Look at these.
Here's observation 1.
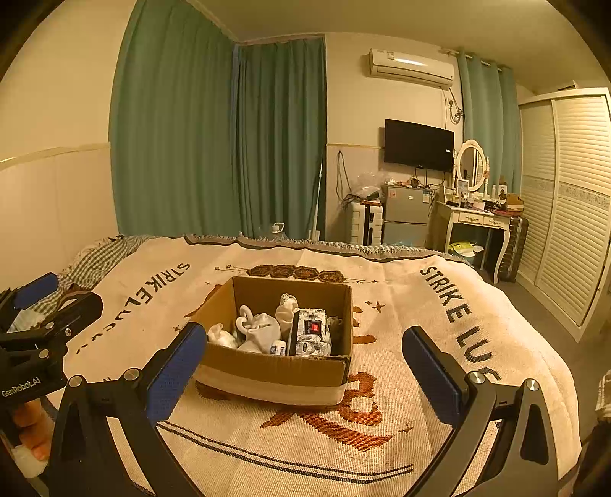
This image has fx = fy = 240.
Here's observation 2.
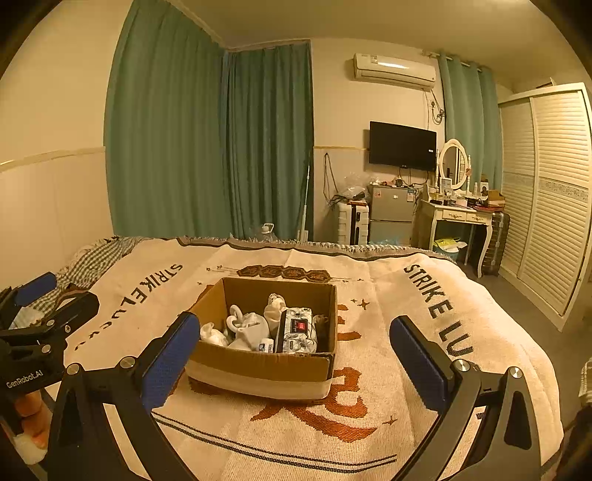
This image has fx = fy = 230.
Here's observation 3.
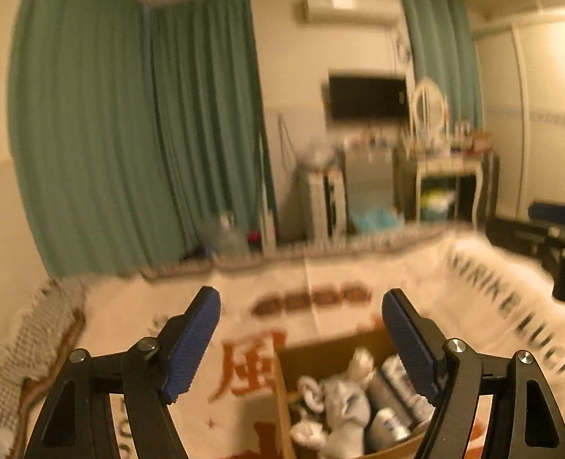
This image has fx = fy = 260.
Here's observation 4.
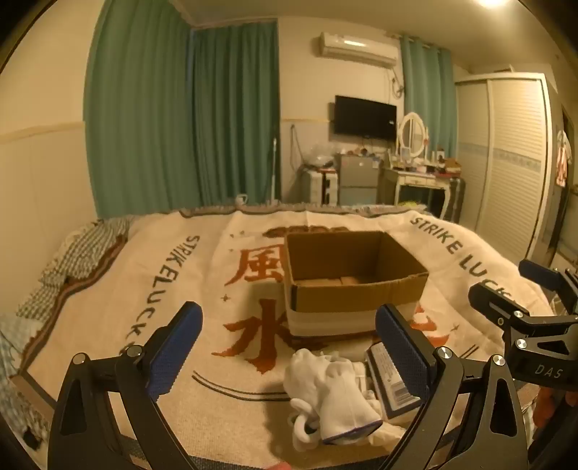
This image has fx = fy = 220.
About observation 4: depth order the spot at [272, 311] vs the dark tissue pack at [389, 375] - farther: the spot at [272, 311]
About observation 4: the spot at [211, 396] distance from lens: 0.2m
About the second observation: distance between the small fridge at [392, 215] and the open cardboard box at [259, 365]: 1.9m
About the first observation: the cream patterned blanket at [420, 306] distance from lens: 0.4m
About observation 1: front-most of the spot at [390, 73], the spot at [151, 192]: the spot at [151, 192]
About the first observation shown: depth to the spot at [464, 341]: 0.3m
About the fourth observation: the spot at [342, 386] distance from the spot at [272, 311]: 0.2m
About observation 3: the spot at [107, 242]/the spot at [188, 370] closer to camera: the spot at [188, 370]
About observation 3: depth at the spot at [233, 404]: 0.3m
